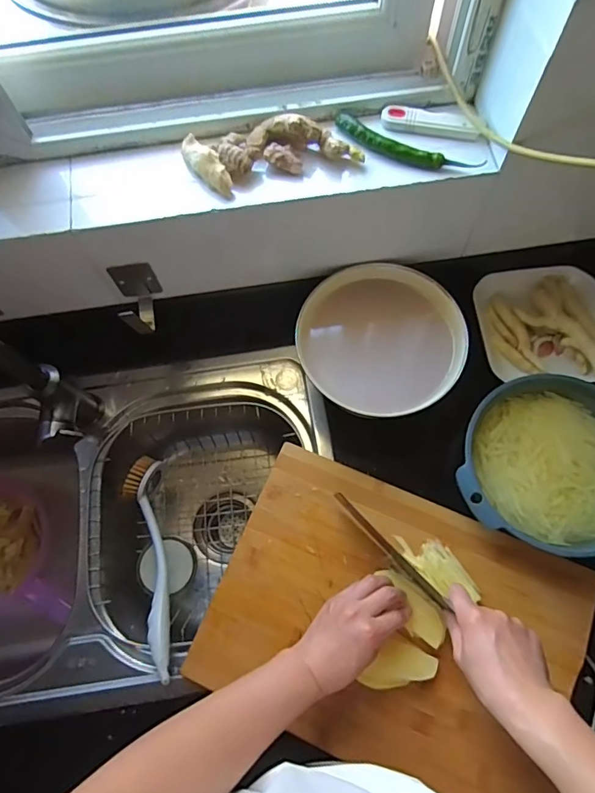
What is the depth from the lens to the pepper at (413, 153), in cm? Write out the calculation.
Opposite edges: (335, 117), (478, 168)
Physical size across the line of sight ≈ 15.6 cm
Size in pixels = √((478 − 335)² + (168 − 117)²) = 152 px
Focal length ≈ 480 px
Depth = focal length × physical size ÷ size in pixels = 480 × 15.6 ÷ 152 = 49.3 cm
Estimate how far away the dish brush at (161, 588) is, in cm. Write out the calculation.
Opposite edges: (146, 456), (159, 680)
Physical size across the line of sight ≈ 29.0 cm
Size in pixels = √((159 − 146)² + (680 − 456)²) = 224 px
Depth = focal length × physical size ÷ size in pixels = 480 × 29.0 ÷ 224 = 62.1 cm
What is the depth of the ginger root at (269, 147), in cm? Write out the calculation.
Opposite edges: (194, 175), (347, 142)
Physical size across the line of sight ≈ 16.0 cm
Size in pixels = √((347 − 194)² + (175 − 142)²) = 157 px
Depth = focal length × physical size ÷ size in pixels = 480 × 16.0 ÷ 157 = 48.9 cm
